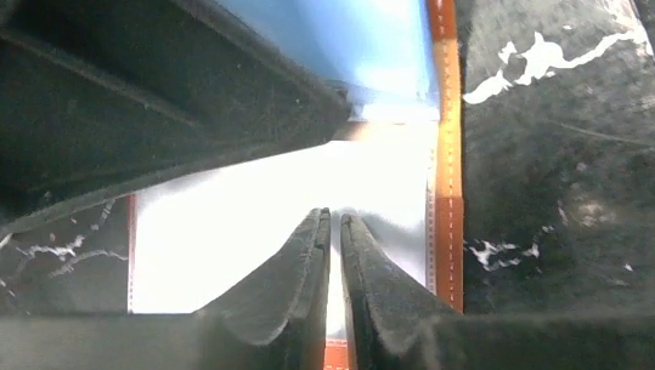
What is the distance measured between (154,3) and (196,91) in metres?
0.02

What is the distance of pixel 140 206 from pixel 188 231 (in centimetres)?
2.1

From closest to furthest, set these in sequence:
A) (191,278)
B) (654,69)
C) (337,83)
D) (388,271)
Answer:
(388,271)
(654,69)
(337,83)
(191,278)

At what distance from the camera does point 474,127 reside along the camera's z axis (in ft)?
0.45

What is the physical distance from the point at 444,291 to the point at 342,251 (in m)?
0.03

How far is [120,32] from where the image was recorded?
0.10 metres

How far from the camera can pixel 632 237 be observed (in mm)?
131

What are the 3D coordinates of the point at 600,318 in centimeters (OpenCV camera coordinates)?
(1.8, 0.9, 3.4)

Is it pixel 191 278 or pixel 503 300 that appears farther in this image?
pixel 191 278

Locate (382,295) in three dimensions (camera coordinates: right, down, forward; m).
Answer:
(0.009, 0.018, 0.086)

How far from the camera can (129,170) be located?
118mm

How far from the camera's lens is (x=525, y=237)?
140 mm

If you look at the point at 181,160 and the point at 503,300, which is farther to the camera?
the point at 503,300

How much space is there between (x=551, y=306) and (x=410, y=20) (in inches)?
3.36

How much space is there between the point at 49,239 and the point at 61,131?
0.365 feet

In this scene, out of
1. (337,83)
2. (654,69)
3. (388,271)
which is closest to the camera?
(388,271)

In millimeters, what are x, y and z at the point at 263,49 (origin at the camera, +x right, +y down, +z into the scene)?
(-14, -30, 115)

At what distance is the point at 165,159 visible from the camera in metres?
0.12

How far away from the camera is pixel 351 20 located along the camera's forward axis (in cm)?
13.6

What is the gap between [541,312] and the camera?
14.3 centimetres

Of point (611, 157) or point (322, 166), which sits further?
point (322, 166)

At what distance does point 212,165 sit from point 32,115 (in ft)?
0.13

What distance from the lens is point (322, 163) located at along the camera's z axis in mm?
151
